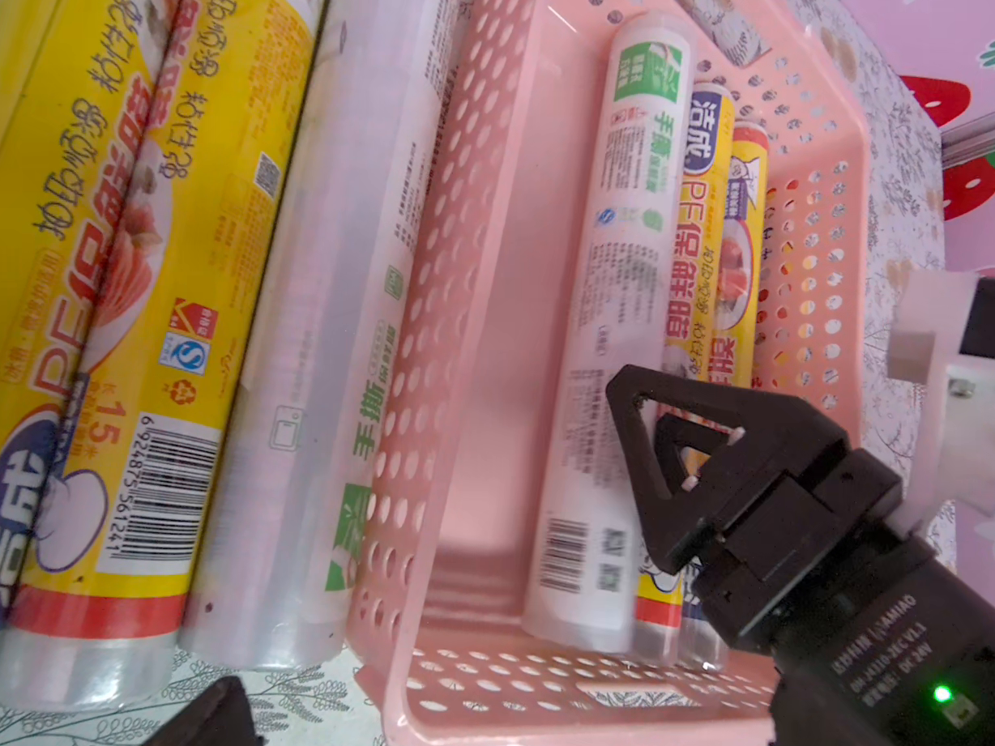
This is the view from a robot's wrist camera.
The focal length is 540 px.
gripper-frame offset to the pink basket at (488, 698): left: 1 cm, then down: 7 cm, then forward: 5 cm
